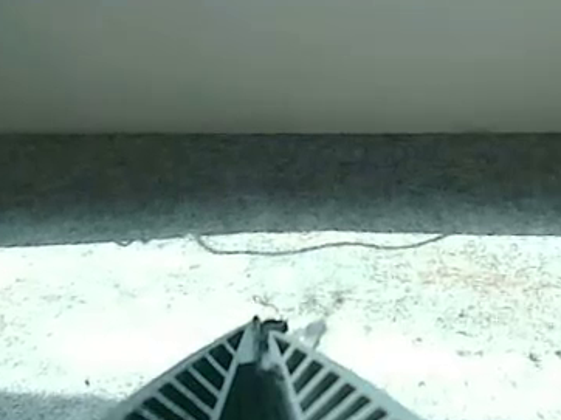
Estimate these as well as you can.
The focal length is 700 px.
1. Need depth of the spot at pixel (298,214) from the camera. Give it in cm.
43.9 cm
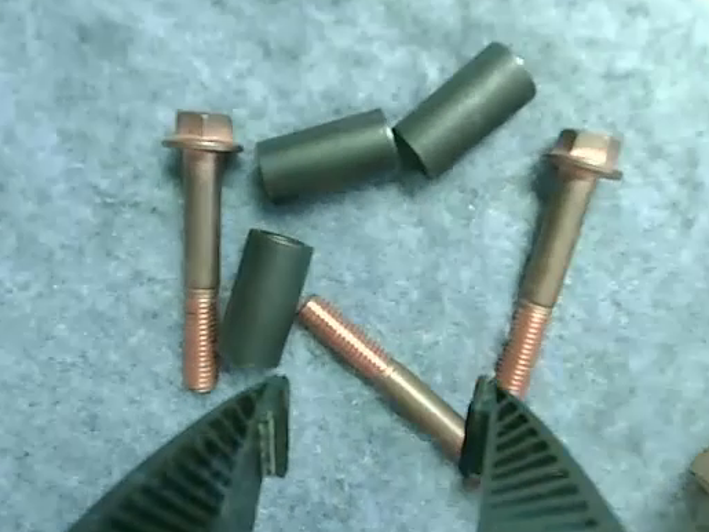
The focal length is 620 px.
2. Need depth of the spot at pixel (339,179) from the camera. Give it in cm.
15.6 cm
